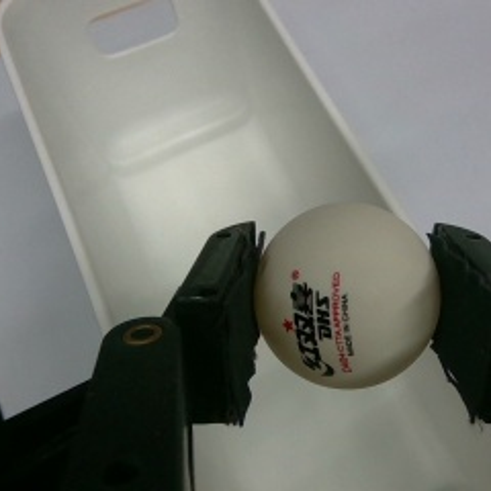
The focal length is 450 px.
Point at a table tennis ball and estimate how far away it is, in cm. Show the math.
Location: (346, 283)
Endpoints: (256, 296), (438, 296)
Size in pixels = 438 - 256 = 182 px
Actual size ≈ 3.7 cm
Distance = focal length × actual size / size in pixels = 450 × 3.7 / 182 = 9.1 cm
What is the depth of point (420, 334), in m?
0.087
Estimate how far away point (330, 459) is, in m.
0.199
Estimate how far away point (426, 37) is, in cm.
28.9
